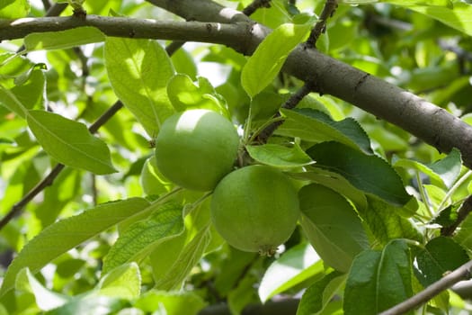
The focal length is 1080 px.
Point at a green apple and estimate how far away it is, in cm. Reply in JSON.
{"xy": [255, 209], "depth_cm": 54.0}
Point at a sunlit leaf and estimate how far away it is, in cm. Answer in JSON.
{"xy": [140, 79], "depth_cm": 62.1}
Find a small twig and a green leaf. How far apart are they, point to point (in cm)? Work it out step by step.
Small twig: at (285, 105), depth ≈ 60.4 cm
Green leaf: at (361, 171), depth ≈ 55.8 cm
Difference across the image ≈ 5.2 cm
Depth difference = 60.4 - 55.8 = 4.6 cm
Total distance = √(difference across the image² + depth difference²) = √(5.2² + 4.6²) = 6.9 cm
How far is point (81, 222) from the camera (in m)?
0.57
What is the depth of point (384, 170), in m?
0.56
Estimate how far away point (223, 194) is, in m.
0.55
